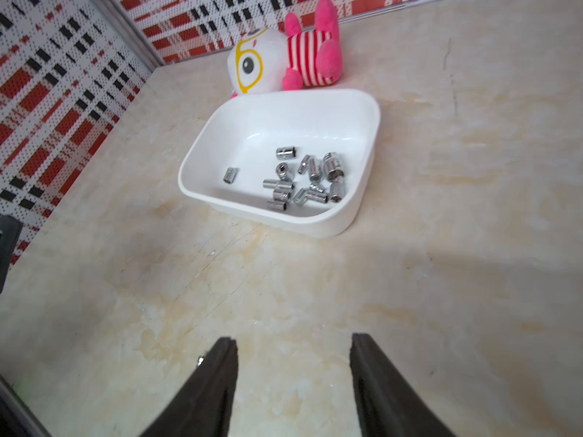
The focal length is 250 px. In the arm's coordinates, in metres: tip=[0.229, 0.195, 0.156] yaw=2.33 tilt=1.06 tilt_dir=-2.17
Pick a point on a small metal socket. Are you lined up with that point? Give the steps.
Small metal socket: pixel (284, 152)
Where the gripper would land if lowered vertically: (349, 368)
Gap right in the image ≈ -0.059 m
Gap up in the image ≈ 0.249 m
Image right, in the arm's axes = (cos(yaw), sin(yaw)) = (cos(2.33), sin(2.33)) = (-0.688, 0.725)
Image up, in the arm's axes = (-sin(yaw), cos(yaw)) = (-0.725, -0.688)
Move = gap right × image right + gap up × image up = -0.059 × (-0.688, 0.725) + 0.249 × (-0.725, -0.688) = (-0.140, -0.214) m
Target = tip + move = (0.229, 0.195) + (-0.140, -0.214) = (0.089, -0.019) m
Length of the move = √((-0.140)² + (-0.214)²) = 0.256 m
Lined up (within 0.02 m)? 0.256 ≥ 0.02, so no
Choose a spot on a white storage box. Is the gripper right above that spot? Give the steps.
White storage box: pixel (321, 122)
Where the gripper would land if lowered vertically: (349, 368)
Gap right in the image ≈ -0.001 m
Gap up in the image ≈ 0.267 m
Image right, in the arm's axes = (cos(yaw), sin(yaw)) = (cos(2.33), sin(2.33)) = (-0.688, 0.725)
Image up, in the arm's axes = (-sin(yaw), cos(yaw)) = (-0.725, -0.688)
Move = gap right × image right + gap up × image up = -0.001 × (-0.688, 0.725) + 0.267 × (-0.725, -0.688) = (-0.193, -0.184) m
Target = tip + move = (0.229, 0.195) + (-0.193, -0.184) = (0.036, 0.011) m
Length of the move = √((-0.193)² + (-0.184)²) = 0.267 m
Lined up (within 0.02 m)? 0.267 ≥ 0.02, so no
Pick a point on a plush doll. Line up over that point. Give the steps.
Plush doll: pixel (274, 61)
Where the gripper would land if lowered vertically: (349, 368)
Gap right in the image ≈ -0.057 m
Gap up in the image ≈ 0.375 m
Image right, in the arm's axes = (cos(yaw), sin(yaw)) = (cos(2.33), sin(2.33)) = (-0.688, 0.725)
Image up, in the arm's axes = (-sin(yaw), cos(yaw)) = (-0.725, -0.688)
Move = gap right × image right + gap up × image up = -0.057 × (-0.688, 0.725) + 0.375 × (-0.725, -0.688) = (-0.233, -0.299) m
Target = tip + move = (0.229, 0.195) + (-0.233, -0.299) = (-0.004, -0.104) m
Length of the move = √((-0.233)² + (-0.299)²) = 0.379 m
Lined up before the move (within 0.02 m)? 0.379 ≥ 0.02, so no
